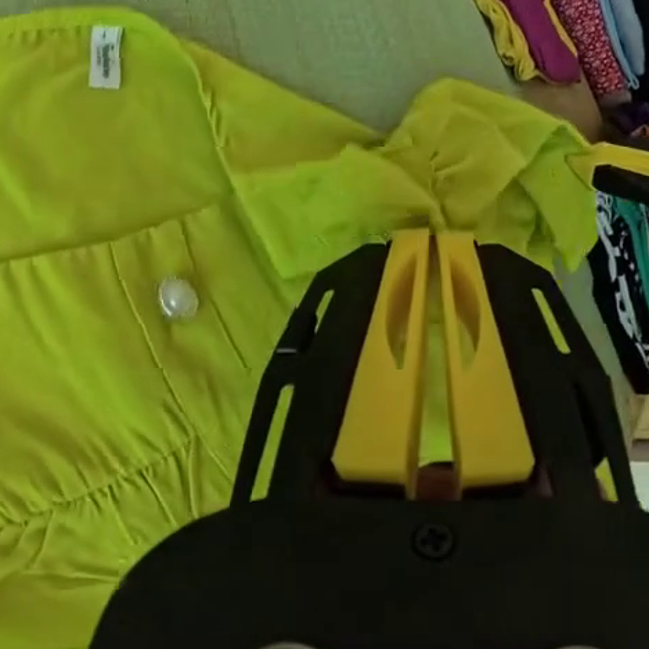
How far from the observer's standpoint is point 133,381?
20.4cm

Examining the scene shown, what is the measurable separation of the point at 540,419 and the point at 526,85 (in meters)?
0.631

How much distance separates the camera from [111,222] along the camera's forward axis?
0.656 feet

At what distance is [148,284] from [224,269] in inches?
1.81

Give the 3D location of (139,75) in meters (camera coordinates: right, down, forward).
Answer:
(-0.126, -0.143, 0.204)

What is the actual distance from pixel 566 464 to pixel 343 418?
0.139 feet

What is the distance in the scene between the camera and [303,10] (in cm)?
27.0

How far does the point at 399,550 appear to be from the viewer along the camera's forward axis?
5.3 cm

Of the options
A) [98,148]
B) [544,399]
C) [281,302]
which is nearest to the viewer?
[544,399]

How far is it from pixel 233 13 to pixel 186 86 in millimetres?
84

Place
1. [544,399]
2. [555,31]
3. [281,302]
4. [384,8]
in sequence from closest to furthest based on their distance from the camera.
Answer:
[544,399], [281,302], [384,8], [555,31]

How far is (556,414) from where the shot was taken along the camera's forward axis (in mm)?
66

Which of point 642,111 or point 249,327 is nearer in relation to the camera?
point 249,327

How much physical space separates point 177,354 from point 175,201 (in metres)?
0.086

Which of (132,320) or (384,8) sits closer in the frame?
(132,320)

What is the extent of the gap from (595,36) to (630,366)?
2.469 ft

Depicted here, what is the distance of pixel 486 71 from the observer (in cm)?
40.8

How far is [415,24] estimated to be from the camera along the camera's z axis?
34.2 centimetres

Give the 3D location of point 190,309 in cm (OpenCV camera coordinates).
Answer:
(-7.4, -0.6, 21.5)

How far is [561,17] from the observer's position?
1.931 ft

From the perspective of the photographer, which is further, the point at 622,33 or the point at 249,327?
the point at 622,33

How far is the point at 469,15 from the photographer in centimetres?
40.0

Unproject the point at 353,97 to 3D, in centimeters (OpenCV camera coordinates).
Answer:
(1.6, -18.8, 29.3)
